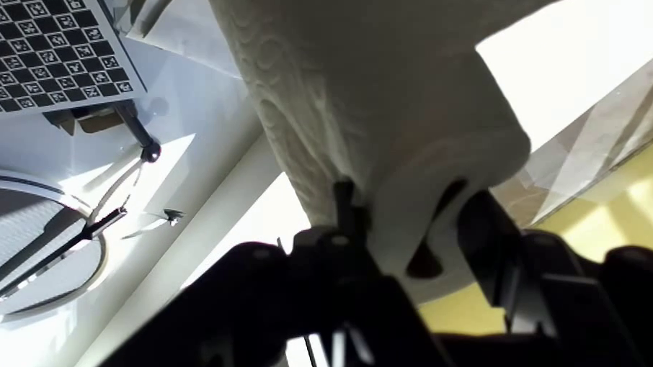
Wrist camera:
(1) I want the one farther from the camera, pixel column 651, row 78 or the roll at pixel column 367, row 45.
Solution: pixel column 651, row 78
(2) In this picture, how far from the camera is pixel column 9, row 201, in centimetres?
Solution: 78.7 centimetres
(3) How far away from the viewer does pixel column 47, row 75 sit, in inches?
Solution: 22.8 inches
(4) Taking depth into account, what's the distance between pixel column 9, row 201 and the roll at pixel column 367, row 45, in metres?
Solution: 0.798 metres
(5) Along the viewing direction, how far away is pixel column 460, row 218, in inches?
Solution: 6.5 inches
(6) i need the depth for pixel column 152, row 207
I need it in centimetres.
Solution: 94.4 centimetres
